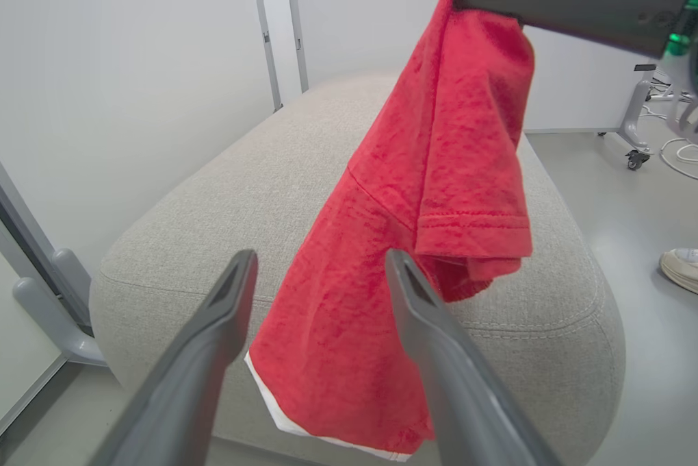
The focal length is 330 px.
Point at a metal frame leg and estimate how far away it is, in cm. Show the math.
Pixel: (57, 314)
Edge pixels: (17, 281), (94, 364)
Span in pixels = sqrt((94 - 17)**2 + (364 - 281)**2) = 113 px
Real span ~ 19.6 cm
Distance = focal length * real span / span in pixels = 330 * 19.6 / 113 = 57.2 cm
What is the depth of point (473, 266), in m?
0.129
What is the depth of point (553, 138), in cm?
132.1
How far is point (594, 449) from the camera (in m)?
0.265
